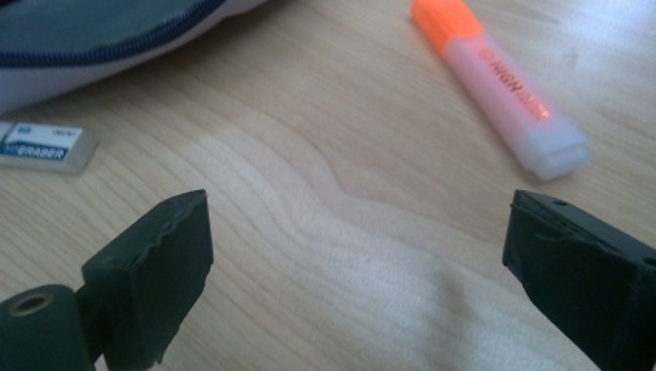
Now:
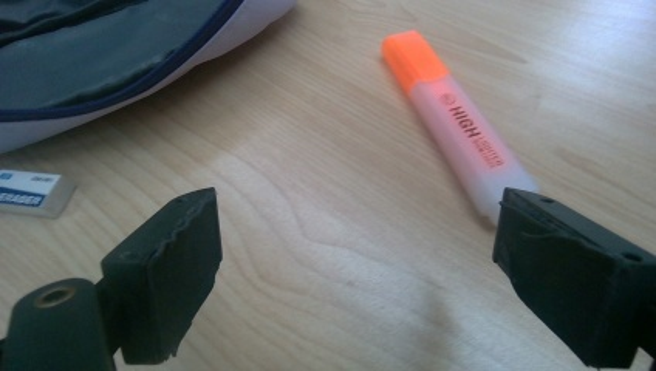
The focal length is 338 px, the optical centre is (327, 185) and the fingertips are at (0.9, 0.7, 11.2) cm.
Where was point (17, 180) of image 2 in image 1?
[37, 133]
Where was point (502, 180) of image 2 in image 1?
[548, 132]
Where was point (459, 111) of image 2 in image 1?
[499, 66]
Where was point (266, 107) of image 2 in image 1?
[295, 65]
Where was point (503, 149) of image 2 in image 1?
[546, 103]
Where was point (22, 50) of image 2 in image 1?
[33, 7]
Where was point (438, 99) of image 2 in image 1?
[476, 55]
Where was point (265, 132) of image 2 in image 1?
[295, 90]
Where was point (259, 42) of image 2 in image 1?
[282, 2]
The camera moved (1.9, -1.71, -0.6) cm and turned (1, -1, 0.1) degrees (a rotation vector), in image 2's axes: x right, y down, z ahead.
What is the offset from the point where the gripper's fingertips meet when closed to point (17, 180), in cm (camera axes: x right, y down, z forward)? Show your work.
In image 1: (37, 133)
Lens distortion: small
Without the rotation = (37, 133) rotated by (-1, 1, -0.1) degrees = (48, 140)
Parallax in y = 140 - 180 = -40 px
Pixels from centre = 140 - 185 = -45 px
Depth = (focal length * move down - pixels from centre * move ahead) / parallax = (338 * (-1.71) - (-45) * (-0.6)) / (-40) = (-577.98 - 27) / (-40) = -604.98 / (-40) = 15.1 cm
Right of the camera: about -14.0 cm
Down from the camera: about -0.2 cm
From the fingertips = (right, down, depth) - fingertips = (-14.0, -0.2, 15.1) - (0.9, 0.7, 11.2) = (-14.9, -0.9, 3.9) cm
If I closed now, would that point be between the fingertips? no
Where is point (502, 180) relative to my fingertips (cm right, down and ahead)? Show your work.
In image 1: (548, 132)
Lens distortion: small
Without the rotation = (548, 132) rotated by (-1, 1, -0.1) degrees = (556, 137)
Parallax in x = 556 - 502 = 54 px
Pixels from centre = 556 - 327 = 229 px
Depth = (focal length * move right - pixels from centre * move ahead) / parallax = (338 * 1.9 - 229 * (-0.6)) / 54 = (642.2 - (-137.4)) / 54 = 779.6 / 54 = 14.4 cm
Right of the camera = (x - centre x) * depth / focal length = (502 - 327) * 14.4 / 338 = 7.5 cm
Down from the camera = (y - centre y) * depth / focal length = (180 - 185) * 14.4 / 338 = -0.2 cm
From the fingertips = (right, down, depth) - fingertips = (7.5, -0.2, 14.4) - (0.9, 0.7, 11.2) = (6.6, -0.9, 3.2) cm
If I closed now, would that point be between the fingertips? no
